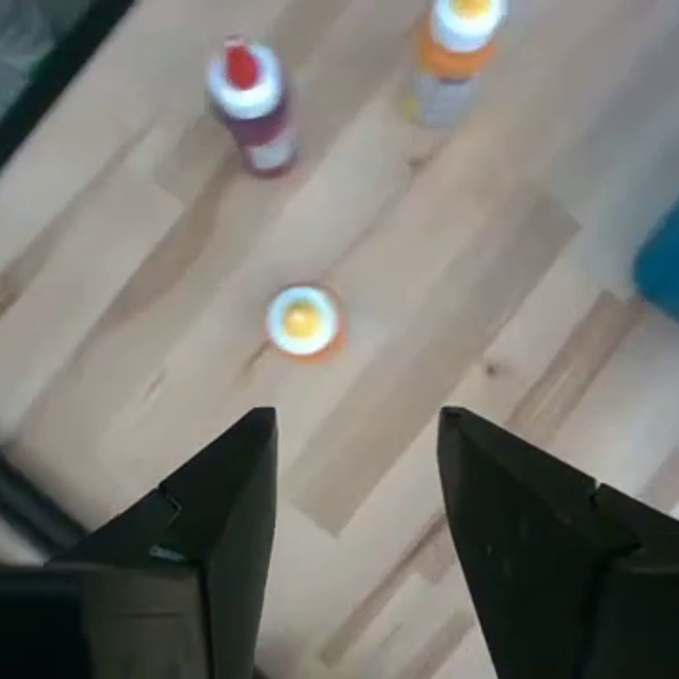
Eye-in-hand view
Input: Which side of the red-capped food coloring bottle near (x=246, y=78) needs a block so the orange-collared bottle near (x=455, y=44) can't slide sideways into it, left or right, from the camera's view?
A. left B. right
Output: B
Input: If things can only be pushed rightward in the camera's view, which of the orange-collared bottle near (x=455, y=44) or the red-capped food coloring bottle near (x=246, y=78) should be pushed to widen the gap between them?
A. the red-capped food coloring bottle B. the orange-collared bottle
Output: B
